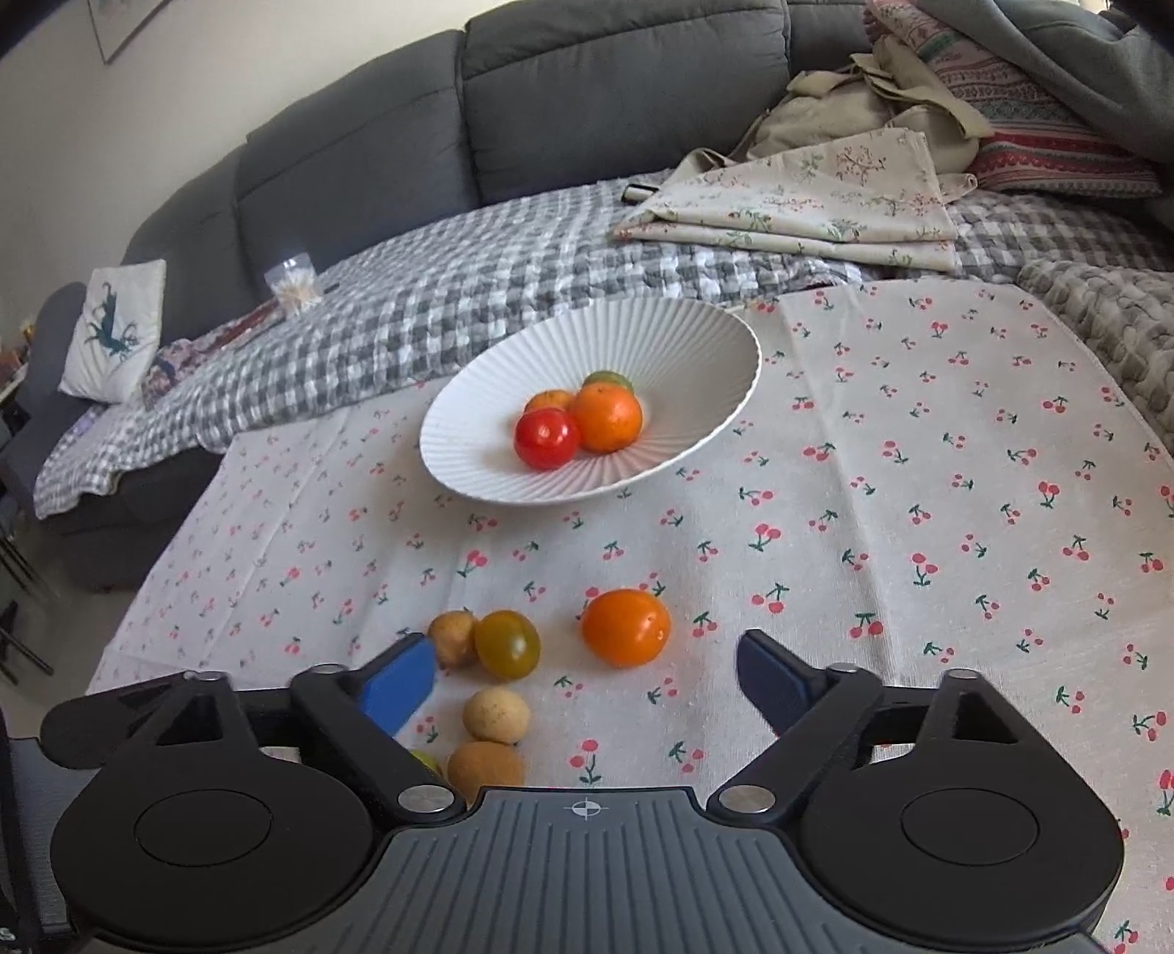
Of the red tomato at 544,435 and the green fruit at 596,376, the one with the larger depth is the green fruit.
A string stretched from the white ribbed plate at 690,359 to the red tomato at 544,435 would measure 5 inches.
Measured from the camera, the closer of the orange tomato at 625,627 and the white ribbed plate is the orange tomato.
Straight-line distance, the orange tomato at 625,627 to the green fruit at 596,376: 7 inches.
